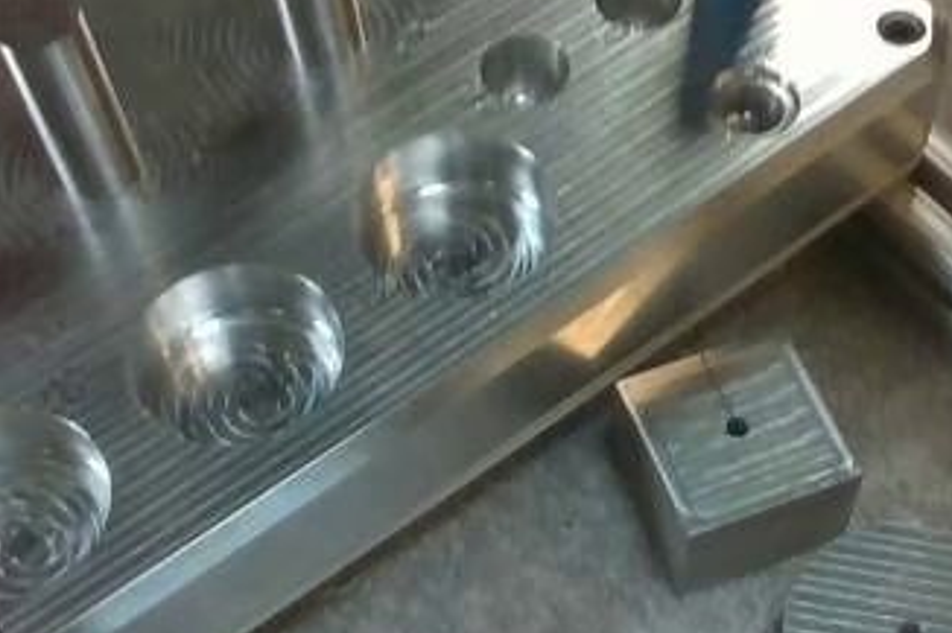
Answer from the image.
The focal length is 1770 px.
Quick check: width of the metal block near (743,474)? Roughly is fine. About 4 cm.
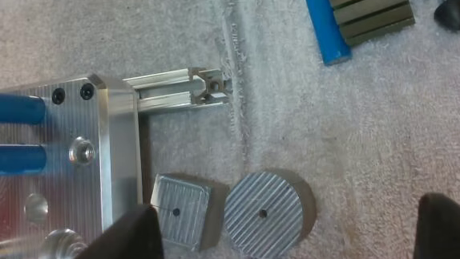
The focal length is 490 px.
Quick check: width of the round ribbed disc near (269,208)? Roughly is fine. About 6 cm.
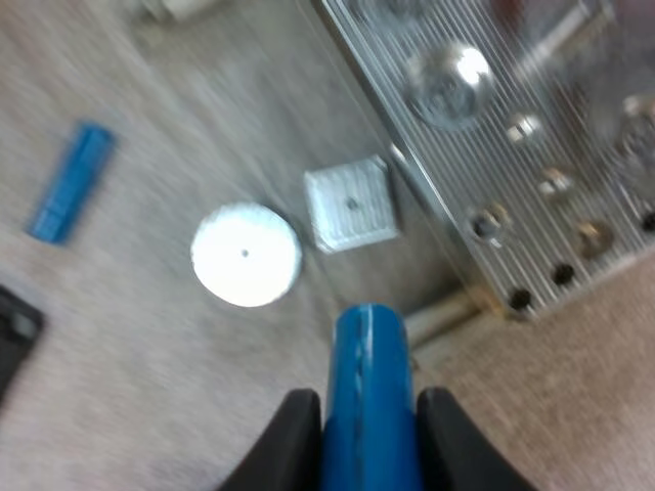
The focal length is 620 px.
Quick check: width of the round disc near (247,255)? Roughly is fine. About 5 cm.
